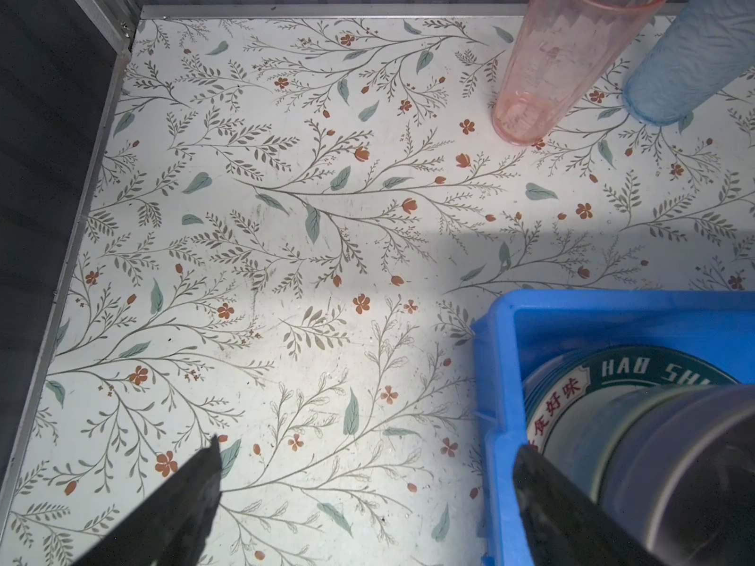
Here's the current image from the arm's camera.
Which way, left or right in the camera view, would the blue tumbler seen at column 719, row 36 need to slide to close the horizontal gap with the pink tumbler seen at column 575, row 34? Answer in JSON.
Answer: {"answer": "left"}
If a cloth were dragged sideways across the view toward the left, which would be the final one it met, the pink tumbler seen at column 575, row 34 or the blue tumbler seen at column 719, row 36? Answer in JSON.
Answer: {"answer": "the pink tumbler"}
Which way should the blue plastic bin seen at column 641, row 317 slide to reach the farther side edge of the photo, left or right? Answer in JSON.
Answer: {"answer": "left"}
